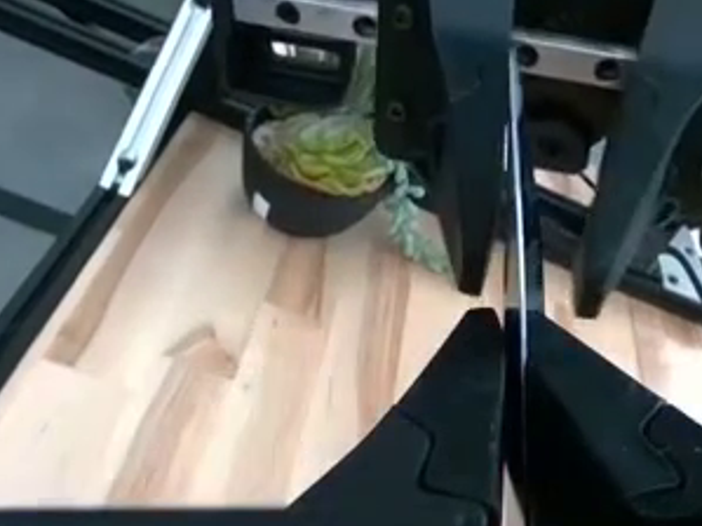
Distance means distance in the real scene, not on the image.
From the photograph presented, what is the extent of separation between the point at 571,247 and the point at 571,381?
1.757ft

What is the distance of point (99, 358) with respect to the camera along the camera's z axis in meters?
0.401

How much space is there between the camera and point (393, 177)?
0.502m

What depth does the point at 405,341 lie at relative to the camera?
48.4 cm

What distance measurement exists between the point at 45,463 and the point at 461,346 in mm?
311

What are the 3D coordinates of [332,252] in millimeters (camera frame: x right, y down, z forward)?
(-11, -8, 517)

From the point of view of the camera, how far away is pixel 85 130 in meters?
1.738

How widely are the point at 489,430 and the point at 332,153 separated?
1.338ft

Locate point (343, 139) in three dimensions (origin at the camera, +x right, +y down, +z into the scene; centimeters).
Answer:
(-0.3, -7.6, 47.4)

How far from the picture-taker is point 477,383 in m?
0.081

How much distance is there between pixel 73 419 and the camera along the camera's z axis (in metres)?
0.374

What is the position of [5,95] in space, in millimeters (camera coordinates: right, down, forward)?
(-734, -364, 1729)

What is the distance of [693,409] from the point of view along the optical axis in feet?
1.773

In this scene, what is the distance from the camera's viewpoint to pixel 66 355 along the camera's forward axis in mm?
396

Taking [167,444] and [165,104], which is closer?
[167,444]

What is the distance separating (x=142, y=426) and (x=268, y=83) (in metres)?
0.228

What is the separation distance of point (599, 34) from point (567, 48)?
1.0 centimetres

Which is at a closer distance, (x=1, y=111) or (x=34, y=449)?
(x=34, y=449)

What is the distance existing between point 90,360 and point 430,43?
11.41 inches

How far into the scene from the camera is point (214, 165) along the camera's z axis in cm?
53.2

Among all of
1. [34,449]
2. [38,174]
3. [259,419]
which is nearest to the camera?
[34,449]

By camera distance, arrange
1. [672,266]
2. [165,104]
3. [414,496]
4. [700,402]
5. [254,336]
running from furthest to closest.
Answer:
[672,266]
[700,402]
[165,104]
[254,336]
[414,496]

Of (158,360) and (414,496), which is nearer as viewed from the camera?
(414,496)
